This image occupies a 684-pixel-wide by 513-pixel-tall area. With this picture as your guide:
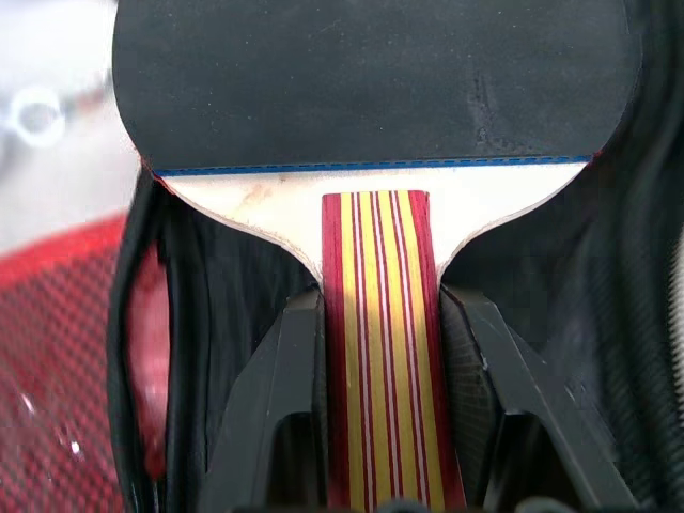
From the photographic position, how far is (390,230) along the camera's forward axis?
0.098 meters

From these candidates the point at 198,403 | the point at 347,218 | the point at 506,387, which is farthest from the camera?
the point at 198,403

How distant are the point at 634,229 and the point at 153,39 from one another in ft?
0.506

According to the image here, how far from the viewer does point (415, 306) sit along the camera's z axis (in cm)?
8.8

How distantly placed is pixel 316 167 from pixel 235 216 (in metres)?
0.025

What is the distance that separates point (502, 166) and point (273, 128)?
0.203 ft

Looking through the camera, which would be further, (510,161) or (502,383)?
(510,161)

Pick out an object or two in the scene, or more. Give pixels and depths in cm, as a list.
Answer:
- table tennis paddle [375,80]: 11.8 cm

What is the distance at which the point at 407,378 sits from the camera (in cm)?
8.2

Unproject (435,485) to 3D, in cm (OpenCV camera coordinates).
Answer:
(1.8, 4.2, 7.7)

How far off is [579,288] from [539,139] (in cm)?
4.9

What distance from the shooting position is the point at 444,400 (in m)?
0.082

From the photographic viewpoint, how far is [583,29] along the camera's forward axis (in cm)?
12.1

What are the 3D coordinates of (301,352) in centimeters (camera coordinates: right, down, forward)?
(-0.6, 1.6, 6.9)

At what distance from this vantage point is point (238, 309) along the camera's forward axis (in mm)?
143

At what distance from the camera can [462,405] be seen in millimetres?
73

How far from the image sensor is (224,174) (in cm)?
11.1

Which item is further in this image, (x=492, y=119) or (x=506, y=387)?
(x=492, y=119)
